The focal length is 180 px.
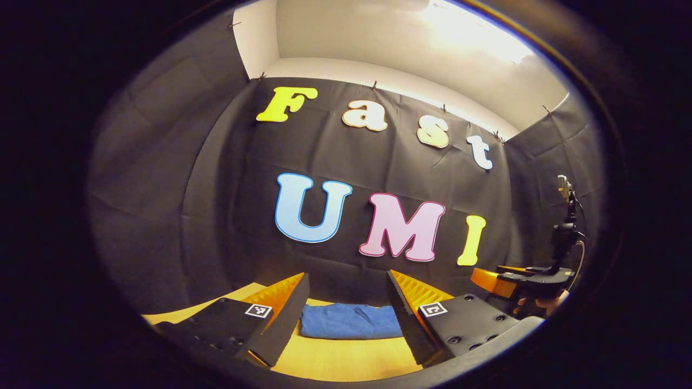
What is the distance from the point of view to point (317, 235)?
0.62 meters

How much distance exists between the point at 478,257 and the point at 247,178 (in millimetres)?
1092

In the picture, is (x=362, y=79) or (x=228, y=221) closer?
(x=228, y=221)

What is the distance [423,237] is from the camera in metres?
0.62

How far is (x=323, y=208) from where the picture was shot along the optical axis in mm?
638

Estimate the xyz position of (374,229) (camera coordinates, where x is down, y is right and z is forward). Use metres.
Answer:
(0.128, 0.108, 0.621)

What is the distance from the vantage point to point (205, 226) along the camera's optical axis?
0.58 meters

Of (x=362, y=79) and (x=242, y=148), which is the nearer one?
(x=242, y=148)

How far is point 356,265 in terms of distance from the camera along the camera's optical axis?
61.3cm

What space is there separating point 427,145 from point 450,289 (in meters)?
0.76

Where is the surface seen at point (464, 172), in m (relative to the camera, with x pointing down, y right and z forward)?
(-0.142, 0.547, 0.649)

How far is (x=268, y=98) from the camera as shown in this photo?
2.375 ft

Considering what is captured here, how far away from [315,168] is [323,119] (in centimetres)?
27.0

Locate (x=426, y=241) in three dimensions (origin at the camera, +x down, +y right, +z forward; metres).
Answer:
(0.192, 0.324, 0.622)

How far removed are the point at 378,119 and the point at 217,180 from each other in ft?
2.67

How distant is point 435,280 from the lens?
614mm

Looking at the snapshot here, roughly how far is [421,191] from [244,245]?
0.77 meters

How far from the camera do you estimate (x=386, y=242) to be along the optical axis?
623mm

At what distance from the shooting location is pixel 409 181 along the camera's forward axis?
2.146 feet

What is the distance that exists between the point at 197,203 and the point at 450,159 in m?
1.18
